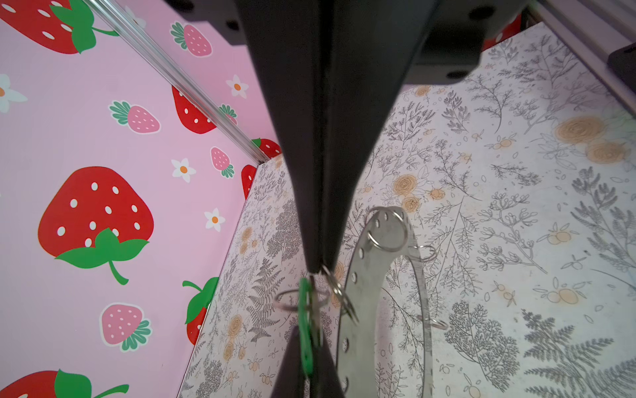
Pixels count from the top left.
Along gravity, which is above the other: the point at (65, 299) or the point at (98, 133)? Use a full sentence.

The one that's higher is the point at (98, 133).

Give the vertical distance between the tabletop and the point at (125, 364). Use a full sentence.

The point at (125, 364) is 4.2 inches above the tabletop.

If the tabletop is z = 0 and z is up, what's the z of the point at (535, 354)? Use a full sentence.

The point at (535, 354) is 0.0 inches above the tabletop.

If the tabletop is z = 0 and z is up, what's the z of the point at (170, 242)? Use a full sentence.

Measured up from the tabletop, the point at (170, 242) is at 5.1 inches.

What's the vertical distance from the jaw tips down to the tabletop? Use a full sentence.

To bring its tips level with the tabletop, the hand must descend 8.9 inches.

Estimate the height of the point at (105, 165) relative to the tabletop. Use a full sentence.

Measured up from the tabletop, the point at (105, 165) is at 12.2 inches.

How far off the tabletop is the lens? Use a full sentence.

The lens's height over the tabletop is 12.3 inches.

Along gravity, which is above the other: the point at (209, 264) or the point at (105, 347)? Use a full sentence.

The one that's higher is the point at (105, 347).

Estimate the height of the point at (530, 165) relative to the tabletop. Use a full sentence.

Relative to the tabletop, the height of the point at (530, 165) is 0.0 inches.

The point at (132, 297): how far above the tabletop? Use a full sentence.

Relative to the tabletop, the height of the point at (132, 297) is 5.8 inches.

